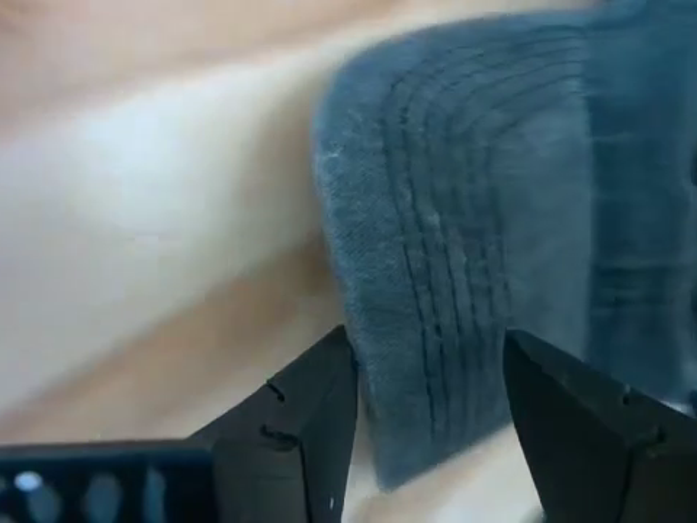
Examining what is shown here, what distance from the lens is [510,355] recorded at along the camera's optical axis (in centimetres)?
9.7

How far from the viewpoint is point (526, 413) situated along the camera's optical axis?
88 mm

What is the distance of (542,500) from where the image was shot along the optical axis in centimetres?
8.2

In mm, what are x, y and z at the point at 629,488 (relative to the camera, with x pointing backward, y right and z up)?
(-57, 36, -29)

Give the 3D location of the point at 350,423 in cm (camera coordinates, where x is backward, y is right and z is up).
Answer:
(-9.0, 0.1, -3.1)

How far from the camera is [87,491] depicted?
0.125ft

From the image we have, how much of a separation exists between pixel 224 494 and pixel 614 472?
5.2 centimetres

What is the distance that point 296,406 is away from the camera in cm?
6.9

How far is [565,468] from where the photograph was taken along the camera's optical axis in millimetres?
73

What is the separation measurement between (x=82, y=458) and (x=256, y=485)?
0.61 inches

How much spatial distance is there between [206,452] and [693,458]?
4.9 cm

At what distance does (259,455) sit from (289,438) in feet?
0.042

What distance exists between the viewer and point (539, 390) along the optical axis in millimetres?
82

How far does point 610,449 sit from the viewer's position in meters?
0.061

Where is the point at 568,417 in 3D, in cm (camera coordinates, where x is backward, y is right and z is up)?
(-7.2, 3.5, -2.5)

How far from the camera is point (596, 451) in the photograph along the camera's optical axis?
0.064 meters
